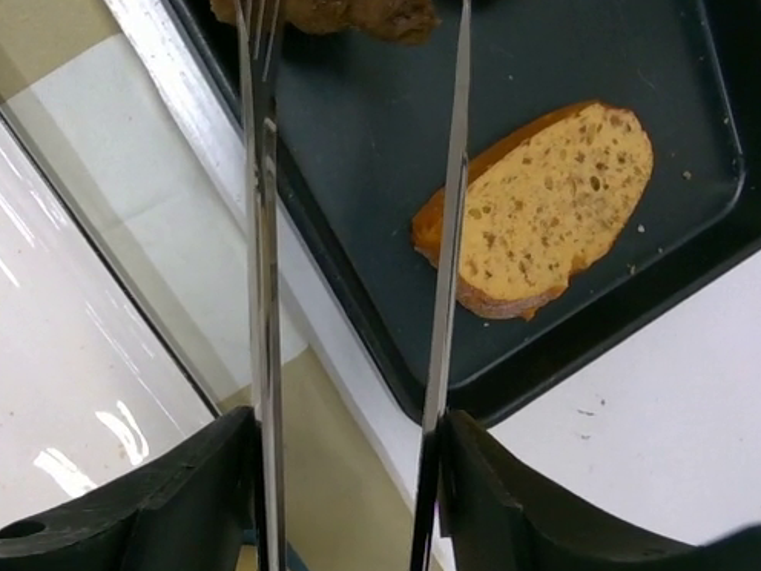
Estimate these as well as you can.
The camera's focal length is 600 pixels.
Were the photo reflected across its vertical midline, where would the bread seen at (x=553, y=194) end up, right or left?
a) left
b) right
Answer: a) left
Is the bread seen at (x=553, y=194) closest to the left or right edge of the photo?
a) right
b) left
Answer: a) right
